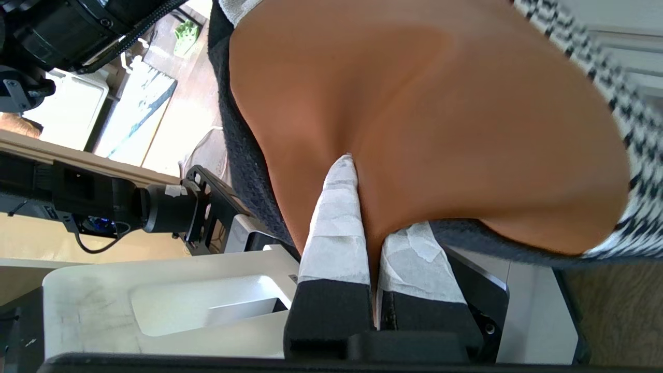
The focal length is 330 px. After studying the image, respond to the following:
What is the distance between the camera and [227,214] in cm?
56.5

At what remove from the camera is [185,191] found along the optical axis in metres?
0.601
